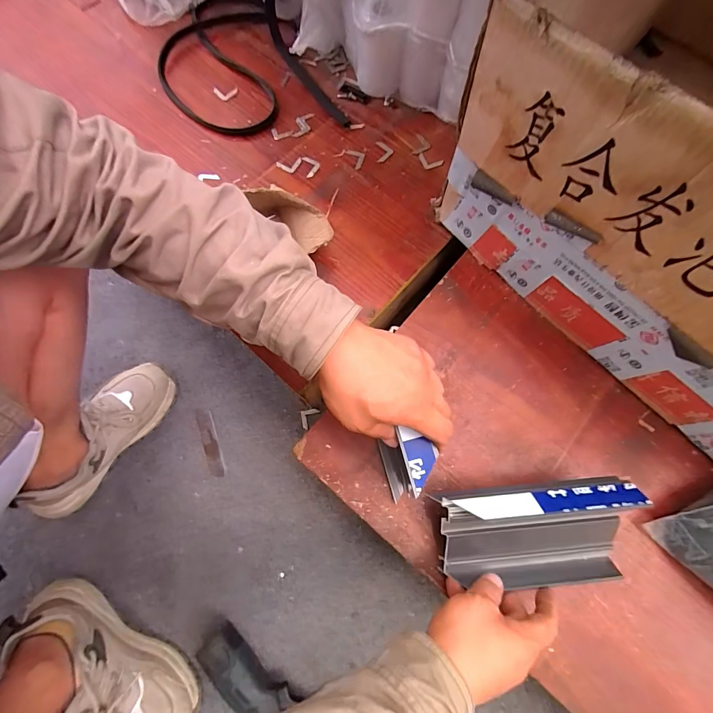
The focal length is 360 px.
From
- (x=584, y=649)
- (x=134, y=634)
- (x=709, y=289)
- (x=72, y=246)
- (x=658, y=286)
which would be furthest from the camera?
(x=134, y=634)

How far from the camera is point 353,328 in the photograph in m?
0.286

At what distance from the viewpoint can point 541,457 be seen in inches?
16.84

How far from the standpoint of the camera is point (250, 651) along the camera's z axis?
49.4 cm

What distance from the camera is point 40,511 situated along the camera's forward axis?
524 mm

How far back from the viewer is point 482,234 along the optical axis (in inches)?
17.99

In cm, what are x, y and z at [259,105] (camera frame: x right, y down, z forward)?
(-15.2, -39.3, 56.8)

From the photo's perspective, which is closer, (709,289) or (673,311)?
(709,289)

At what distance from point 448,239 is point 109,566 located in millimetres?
695

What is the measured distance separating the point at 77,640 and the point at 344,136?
0.768 m

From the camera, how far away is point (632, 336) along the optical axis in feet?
1.267

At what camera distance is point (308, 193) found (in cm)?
52.3

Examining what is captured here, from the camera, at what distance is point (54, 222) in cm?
23.5

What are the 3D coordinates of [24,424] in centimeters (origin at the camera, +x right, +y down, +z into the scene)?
(-21.4, 4.4, 23.4)

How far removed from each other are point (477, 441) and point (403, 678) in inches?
9.46

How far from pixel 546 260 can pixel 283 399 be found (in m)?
0.432

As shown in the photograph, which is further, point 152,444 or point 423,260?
point 152,444

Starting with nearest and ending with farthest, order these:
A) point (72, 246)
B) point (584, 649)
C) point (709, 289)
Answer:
point (72, 246) < point (709, 289) < point (584, 649)

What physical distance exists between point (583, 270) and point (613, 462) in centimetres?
23.1

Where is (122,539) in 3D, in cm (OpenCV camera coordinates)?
(-35.5, 27.7, 54.9)

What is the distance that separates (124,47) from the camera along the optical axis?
587 mm

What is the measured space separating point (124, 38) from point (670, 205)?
0.794 meters

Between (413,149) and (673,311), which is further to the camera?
(413,149)
